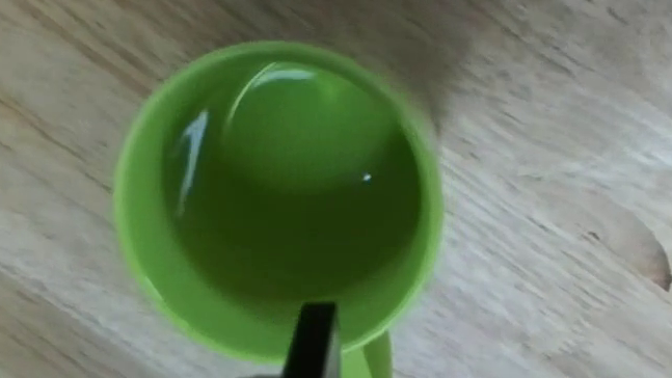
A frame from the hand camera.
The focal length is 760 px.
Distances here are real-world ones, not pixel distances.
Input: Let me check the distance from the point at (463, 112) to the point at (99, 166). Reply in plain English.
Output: Looks like 14.0 centimetres.
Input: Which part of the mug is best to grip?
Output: Handle
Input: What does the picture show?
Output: A green mug seen from above on a wooden surface, with a dark object at the bottom edge of the view.
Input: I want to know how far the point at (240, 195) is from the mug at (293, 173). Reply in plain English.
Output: Roughly 2.1 centimetres.
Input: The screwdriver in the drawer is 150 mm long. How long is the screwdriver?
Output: 150 mm
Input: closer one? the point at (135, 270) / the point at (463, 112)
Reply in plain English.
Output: The point at (135, 270), I think.
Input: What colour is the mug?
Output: Bright green
